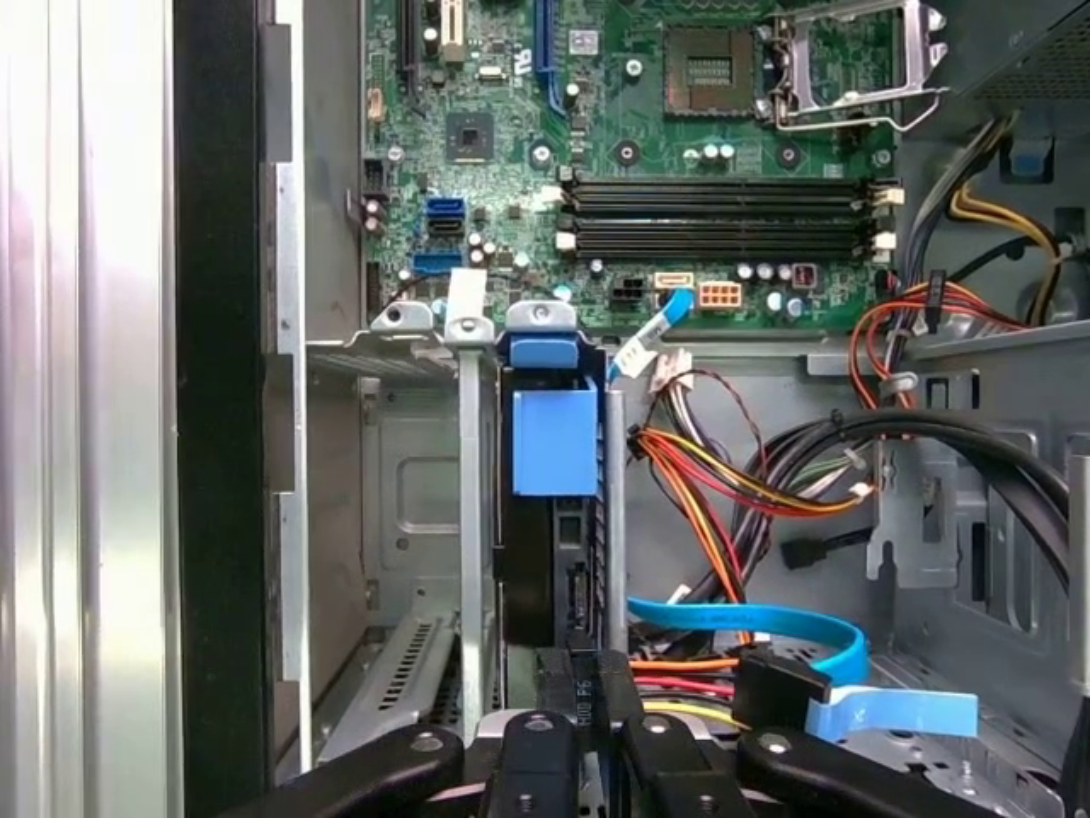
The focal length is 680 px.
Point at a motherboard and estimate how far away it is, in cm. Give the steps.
Pixel: (581, 149)
Edges: (363, 167), (893, 167)
Apparent size = 893 - 363 = 530 px
Actual size ≈ 24.1 cm
Depth = focal length · actual size / apparent size = 680 · 24.1 / 530 = 30.9 cm
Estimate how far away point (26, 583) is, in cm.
31.9
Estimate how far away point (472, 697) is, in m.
0.17
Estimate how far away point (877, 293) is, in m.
0.31
